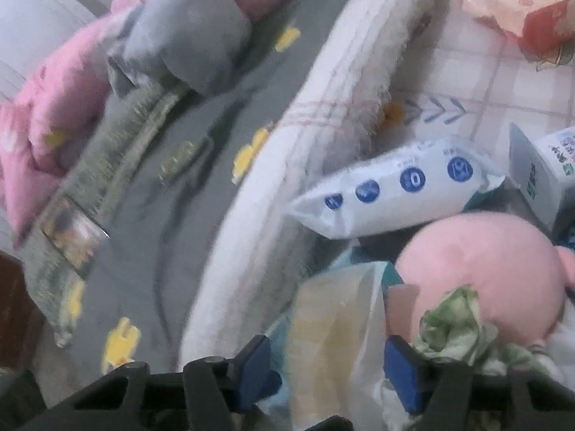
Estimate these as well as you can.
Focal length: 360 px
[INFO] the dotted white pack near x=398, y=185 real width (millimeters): 44
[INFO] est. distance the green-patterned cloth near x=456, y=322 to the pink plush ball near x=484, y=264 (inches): 1.9
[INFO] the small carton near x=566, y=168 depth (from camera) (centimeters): 17.4
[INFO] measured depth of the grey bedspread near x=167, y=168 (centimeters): 42.7
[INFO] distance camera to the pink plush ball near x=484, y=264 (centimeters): 16.1
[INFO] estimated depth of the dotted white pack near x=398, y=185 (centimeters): 19.2
